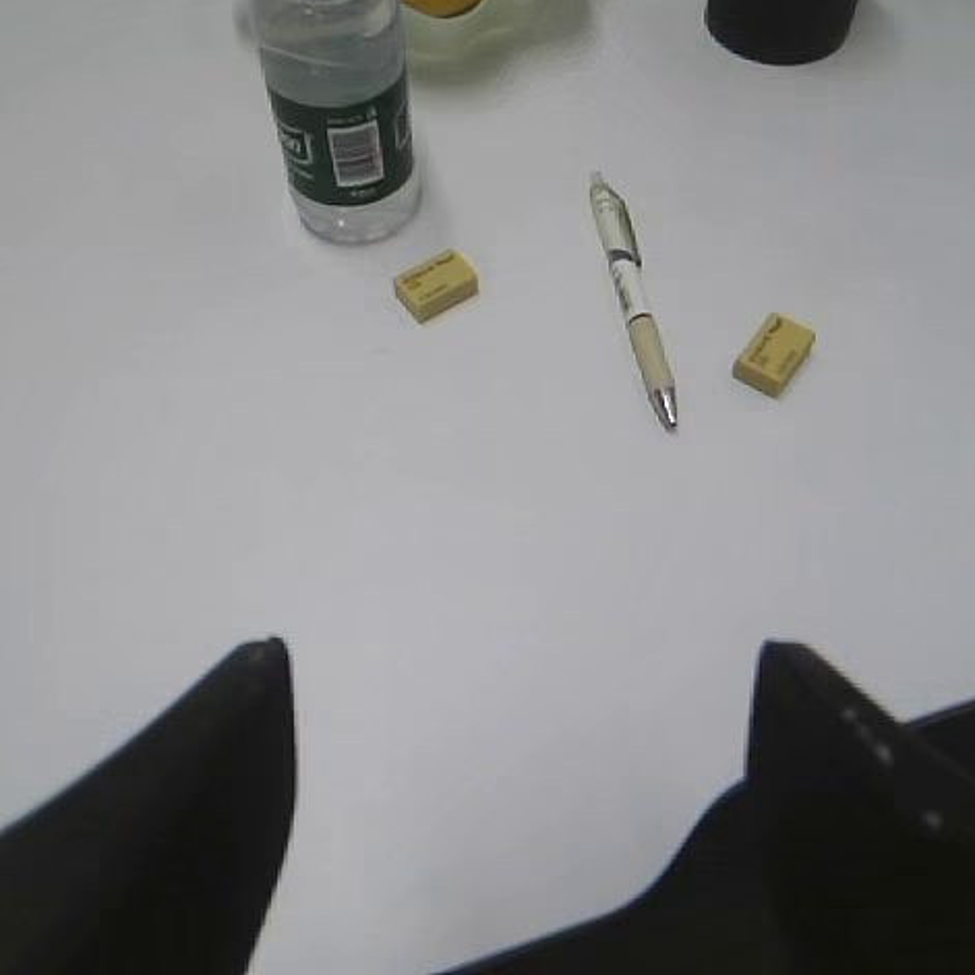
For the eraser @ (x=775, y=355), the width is 2.2 cm.
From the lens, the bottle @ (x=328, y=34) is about 38.5 cm away.
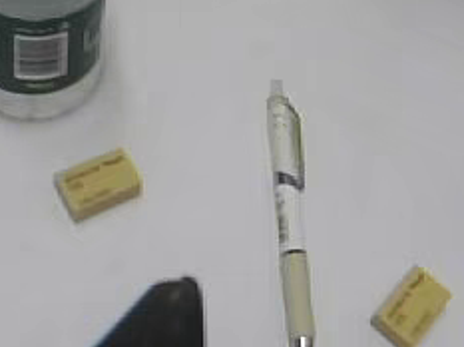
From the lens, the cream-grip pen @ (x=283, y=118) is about 47.0 cm away.
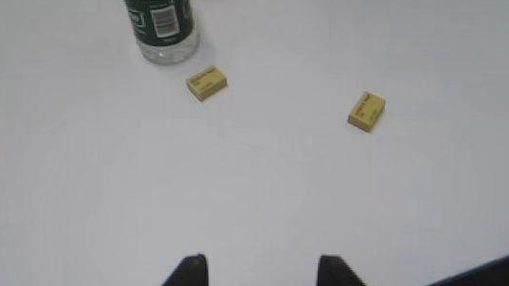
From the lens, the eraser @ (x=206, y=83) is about 43.0 cm away.
